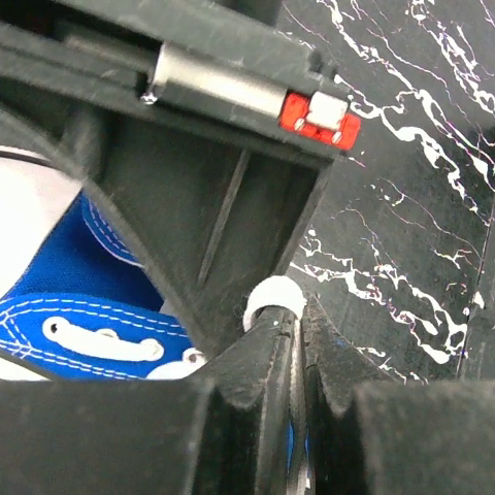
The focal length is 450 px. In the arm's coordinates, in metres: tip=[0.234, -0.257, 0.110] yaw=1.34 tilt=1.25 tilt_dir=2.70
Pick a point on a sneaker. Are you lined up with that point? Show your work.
Sneaker: pixel (6, 265)
Where the gripper would land, going straight down: (200, 336)
Offset right in the image ≈ -0.087 m
Offset up in the image ≈ 0.015 m
Image right, in the arm's axes = (cos(yaw), sin(yaw)) = (cos(1.34), sin(1.34)) = (0.229, 0.973)
Image up, in the arm's axes = (-sin(yaw), cos(yaw)) = (-0.973, 0.229)
Move = offset right × image right + offset up × image up = -0.087 × (0.229, 0.973) + 0.015 × (-0.973, 0.229) = (-0.035, -0.081) m
Target = tip + move = (0.234, -0.257) + (-0.035, -0.081) = (0.199, -0.338) m
Length of the move = √((-0.035)² + (-0.081)²) = 0.088 m
Lined up (within 0.02 m)? 0.088 ≥ 0.02, so no
